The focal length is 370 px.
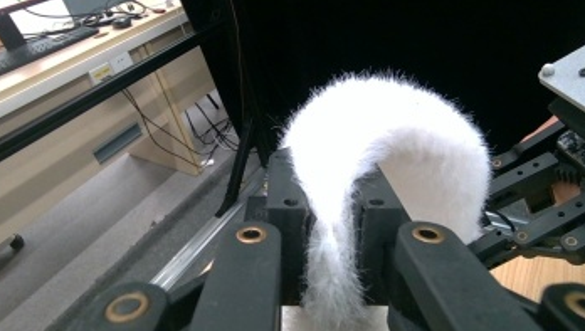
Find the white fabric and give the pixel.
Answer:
[382,145]

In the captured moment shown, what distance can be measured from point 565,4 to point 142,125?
4.673ft

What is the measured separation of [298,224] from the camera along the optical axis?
8.3 cm

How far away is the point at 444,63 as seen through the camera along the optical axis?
1177mm

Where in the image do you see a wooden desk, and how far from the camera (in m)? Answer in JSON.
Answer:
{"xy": [56, 64], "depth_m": 1.146}

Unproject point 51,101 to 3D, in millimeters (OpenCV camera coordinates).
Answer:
(-774, -205, 1133)

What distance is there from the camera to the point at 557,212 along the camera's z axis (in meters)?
0.207

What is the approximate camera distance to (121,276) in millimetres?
1338

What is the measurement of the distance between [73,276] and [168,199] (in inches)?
18.60

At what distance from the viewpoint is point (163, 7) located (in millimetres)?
1519

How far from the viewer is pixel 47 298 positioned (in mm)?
1315

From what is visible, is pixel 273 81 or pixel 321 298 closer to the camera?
pixel 321 298

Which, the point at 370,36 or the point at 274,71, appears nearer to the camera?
the point at 370,36

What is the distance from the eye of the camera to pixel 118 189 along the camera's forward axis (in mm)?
1764

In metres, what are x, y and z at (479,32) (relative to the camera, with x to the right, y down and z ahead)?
(0.544, -0.386, 1.062)

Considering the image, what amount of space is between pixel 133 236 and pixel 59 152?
1.500 feet

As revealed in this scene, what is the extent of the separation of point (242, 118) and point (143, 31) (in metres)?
0.497

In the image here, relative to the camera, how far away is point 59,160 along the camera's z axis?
122.0cm

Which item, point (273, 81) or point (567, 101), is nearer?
point (567, 101)
